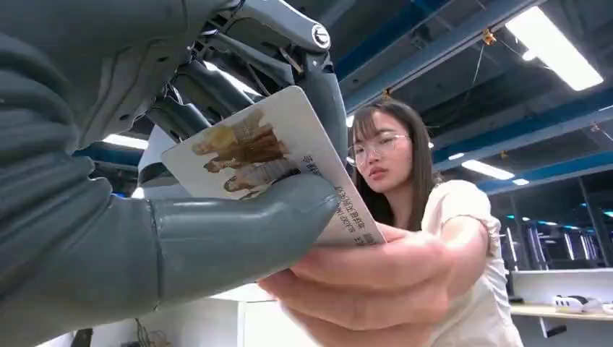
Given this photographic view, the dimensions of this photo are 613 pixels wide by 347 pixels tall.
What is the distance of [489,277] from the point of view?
1.870ft

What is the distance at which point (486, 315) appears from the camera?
0.564 m
